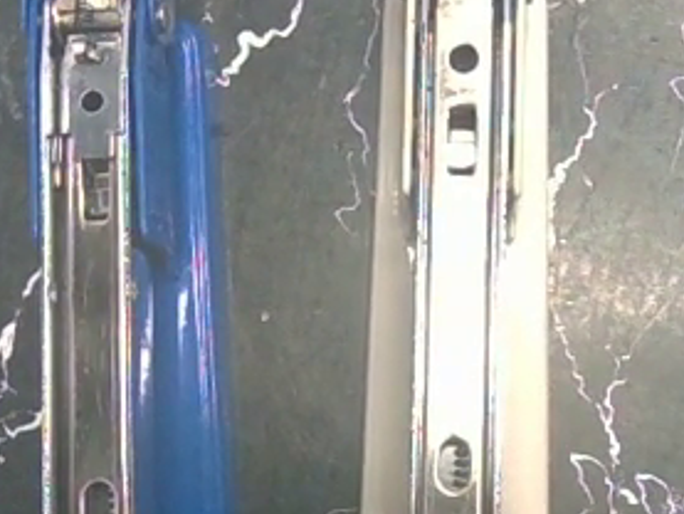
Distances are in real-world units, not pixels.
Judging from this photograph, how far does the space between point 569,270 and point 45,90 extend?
101 mm

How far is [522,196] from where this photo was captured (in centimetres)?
20.7

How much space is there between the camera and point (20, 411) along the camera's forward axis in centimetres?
21.8

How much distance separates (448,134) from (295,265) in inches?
1.74

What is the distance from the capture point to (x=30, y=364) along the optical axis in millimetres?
219

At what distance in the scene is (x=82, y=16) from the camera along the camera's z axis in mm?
202

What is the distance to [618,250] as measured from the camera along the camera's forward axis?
20.8 centimetres

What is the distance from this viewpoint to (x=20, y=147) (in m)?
0.226

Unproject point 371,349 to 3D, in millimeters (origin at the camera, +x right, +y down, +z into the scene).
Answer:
(6, 18, 205)

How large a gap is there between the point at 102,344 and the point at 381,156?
0.205 ft

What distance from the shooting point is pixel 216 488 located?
0.667 feet

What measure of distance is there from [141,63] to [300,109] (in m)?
0.035

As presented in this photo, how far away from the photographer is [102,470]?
0.609 feet

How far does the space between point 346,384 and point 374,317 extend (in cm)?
1.6

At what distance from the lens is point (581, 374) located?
0.206 meters

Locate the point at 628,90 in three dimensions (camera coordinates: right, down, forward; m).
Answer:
(0.057, -0.033, 0.213)

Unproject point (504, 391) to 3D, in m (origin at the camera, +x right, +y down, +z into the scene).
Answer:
(0.028, 0.023, 0.182)
